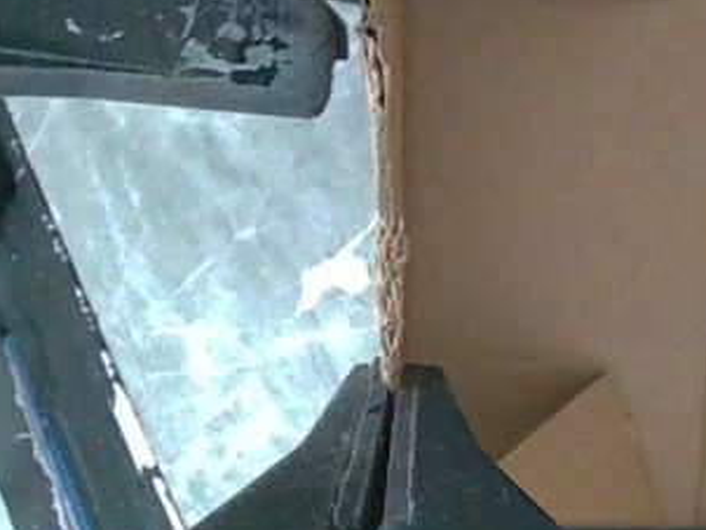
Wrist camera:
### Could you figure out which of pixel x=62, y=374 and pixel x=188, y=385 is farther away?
Of the pair pixel x=62, y=374 and pixel x=188, y=385, the one farther out is pixel x=62, y=374.

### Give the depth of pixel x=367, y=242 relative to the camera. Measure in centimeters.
Measured from the camera, pixel x=367, y=242 is 27.3 centimetres away.

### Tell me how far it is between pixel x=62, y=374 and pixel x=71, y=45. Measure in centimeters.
Going straight from pixel x=62, y=374 to pixel x=71, y=45 covers 30.6 centimetres.

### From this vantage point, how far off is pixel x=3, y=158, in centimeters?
The range from the camera to pixel x=3, y=158 is 43.1 centimetres.

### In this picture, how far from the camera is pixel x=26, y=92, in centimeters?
Looking through the camera, pixel x=26, y=92 is about 12.6 centimetres away.

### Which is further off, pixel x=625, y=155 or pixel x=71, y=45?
Between pixel x=625, y=155 and pixel x=71, y=45, the one lying at greater depth is pixel x=625, y=155.

